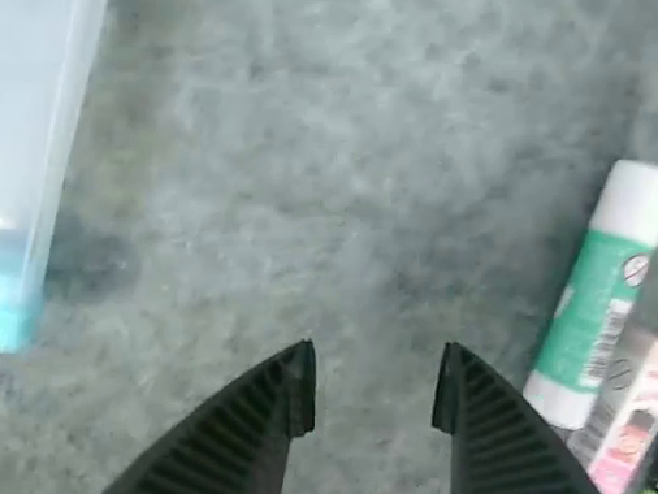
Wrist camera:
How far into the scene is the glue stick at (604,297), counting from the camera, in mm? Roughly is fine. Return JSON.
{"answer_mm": 168}
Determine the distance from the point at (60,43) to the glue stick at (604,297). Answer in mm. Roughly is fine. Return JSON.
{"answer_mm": 164}
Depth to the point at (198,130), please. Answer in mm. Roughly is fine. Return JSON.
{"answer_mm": 165}
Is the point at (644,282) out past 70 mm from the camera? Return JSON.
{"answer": true}
